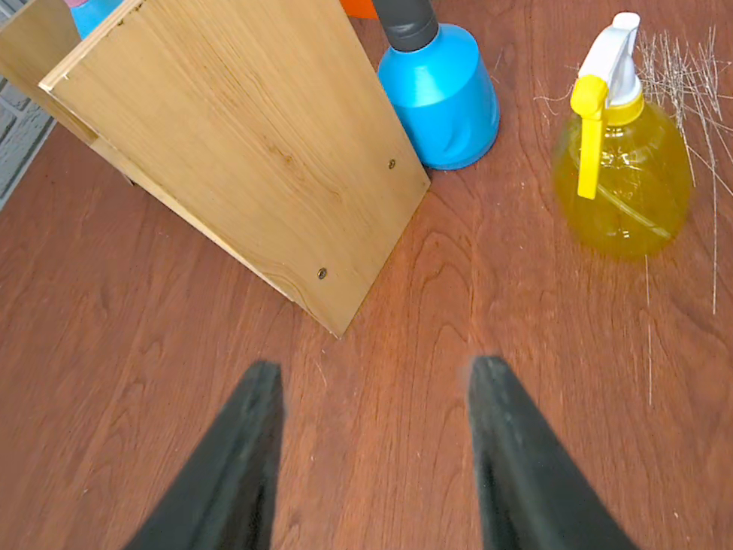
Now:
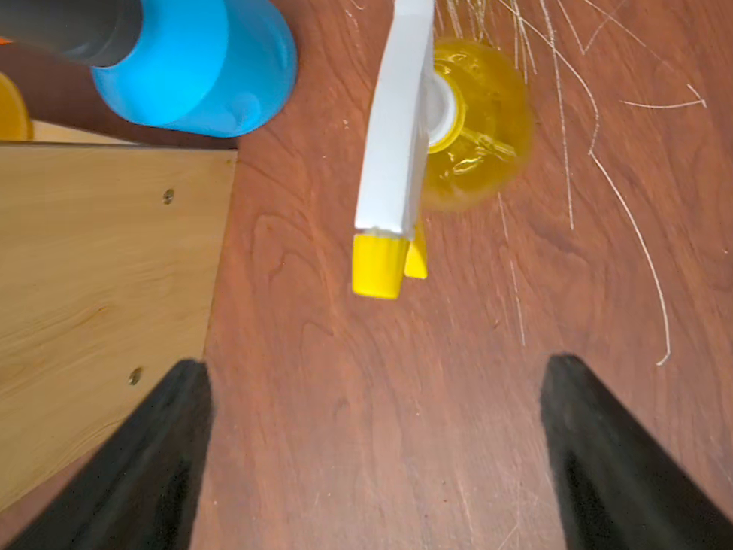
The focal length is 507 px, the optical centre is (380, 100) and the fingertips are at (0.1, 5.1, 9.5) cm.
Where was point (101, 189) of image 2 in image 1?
[372, 117]
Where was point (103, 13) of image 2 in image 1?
[422, 15]
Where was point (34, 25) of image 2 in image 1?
out of view
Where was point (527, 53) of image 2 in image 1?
[689, 170]
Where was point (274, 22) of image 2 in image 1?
[494, 96]
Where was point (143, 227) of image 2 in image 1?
[374, 169]
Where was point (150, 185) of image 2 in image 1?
[388, 145]
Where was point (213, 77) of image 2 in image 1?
[453, 91]
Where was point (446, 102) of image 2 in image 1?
[635, 82]
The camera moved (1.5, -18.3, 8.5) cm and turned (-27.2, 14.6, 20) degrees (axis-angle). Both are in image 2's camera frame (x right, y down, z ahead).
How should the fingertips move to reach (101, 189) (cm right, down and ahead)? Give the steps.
Match in image 1: (372, 117)
Lens distortion: small
With the camera's turn undone = (372, 117) rotated by (27.2, -14.6, -20) degrees = (192, -112)
Disparity in y = -112 - 189 = -301 px
Pixels from centre = -112 - 100 = -212 px
Depth = (focal length * move down - pixels from centre * move ahead) / disparity = (507 * (-18.3) - (-212) * 8.5) / (-301) = (-9278.1 - (-1802)) / (-301) = -7476.1 / (-301) = 24.8 cm
Right of the camera ≈ -13.6 cm
Down from the camera ≈ 4.1 cm
Offset = (right, down, depth) - fingertips = (-13.6, 4.1, 24.8) - (0.1, 5.1, 9.5) = (-13.7, -1.0, 15.3) cm
Between the fingers? no
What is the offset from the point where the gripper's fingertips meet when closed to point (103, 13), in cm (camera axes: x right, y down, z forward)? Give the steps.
Match in image 1: (422, 15)
Lens distortion: small
With the camera's turn undone = (422, 15) rotated by (27.2, -14.6, -20) degrees = (196, -266)
Disparity in y = -266 - 13 = -279 px
Pixels from centre = -266 - 100 = -366 px
Depth = (focal length * move down - pixels from centre * move ahead) / disparity = (507 * (-18.3) - (-366) * 8.5) / (-279) = (-9278.1 - (-3111)) / (-279) = -6167.1 / (-279) = 22.1 cm
Right of the camera ≈ -12.1 cm
Down from the camera ≈ -3.5 cm
Offset = (right, down, depth) - fingertips = (-12.1, -3.5, 22.1) - (0.1, 5.1, 9.5) = (-12.2, -8.6, 12.6) cm
Between the fingers? no
